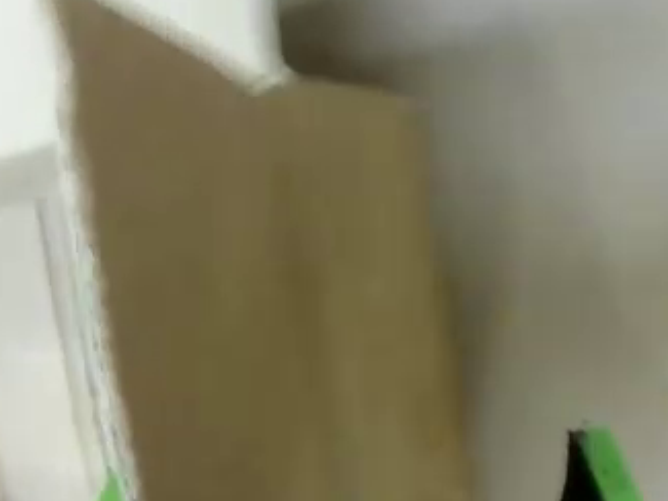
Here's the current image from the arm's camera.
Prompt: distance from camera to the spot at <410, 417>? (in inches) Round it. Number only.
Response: 10

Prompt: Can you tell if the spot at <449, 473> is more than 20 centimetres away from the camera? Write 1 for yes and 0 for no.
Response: 1

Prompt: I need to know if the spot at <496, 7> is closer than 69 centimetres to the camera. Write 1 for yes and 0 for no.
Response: 1

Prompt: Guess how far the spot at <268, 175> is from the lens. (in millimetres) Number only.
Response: 173

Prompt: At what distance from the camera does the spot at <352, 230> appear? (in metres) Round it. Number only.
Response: 0.23

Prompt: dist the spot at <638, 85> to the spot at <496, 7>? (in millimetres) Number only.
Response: 64

